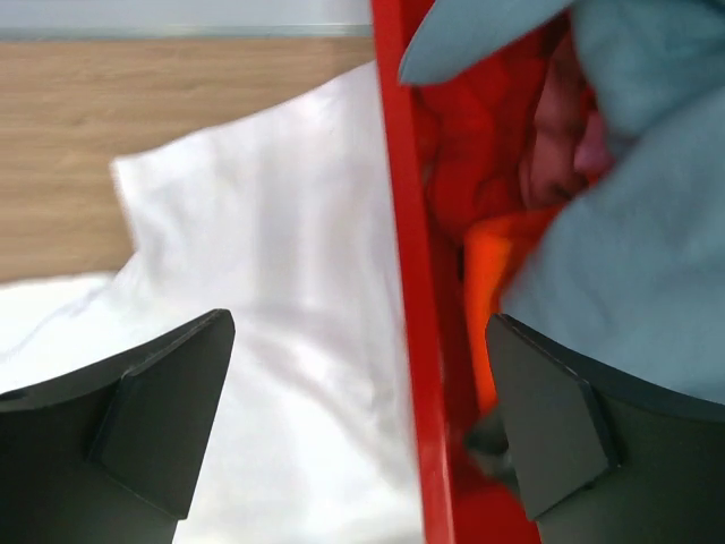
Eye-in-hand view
> Given the spot at (704, 192) and the spot at (219, 37), return the one closer to the camera. Answer in a sentence.
Between the spot at (704, 192) and the spot at (219, 37), the one more in the foreground is the spot at (704, 192).
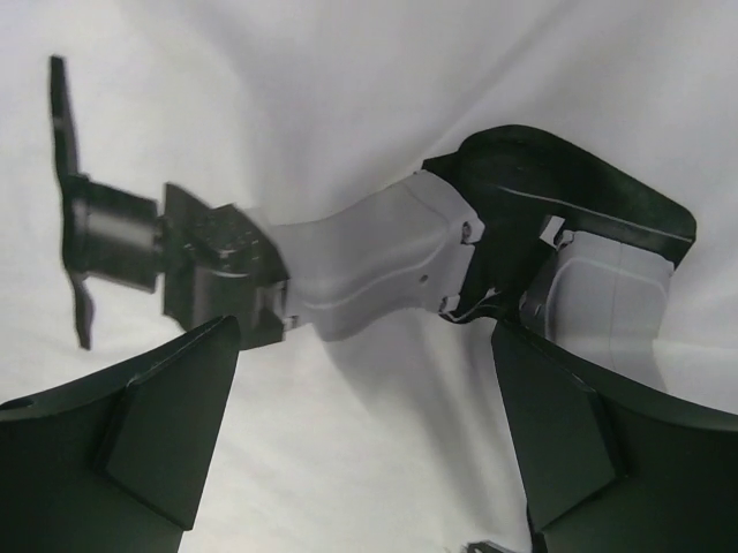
> Given the spot at (102, 256) and the spot at (529, 30), return the one closer to the camera. Answer in a sentence.
Between the spot at (102, 256) and the spot at (529, 30), the one more in the foreground is the spot at (529, 30).
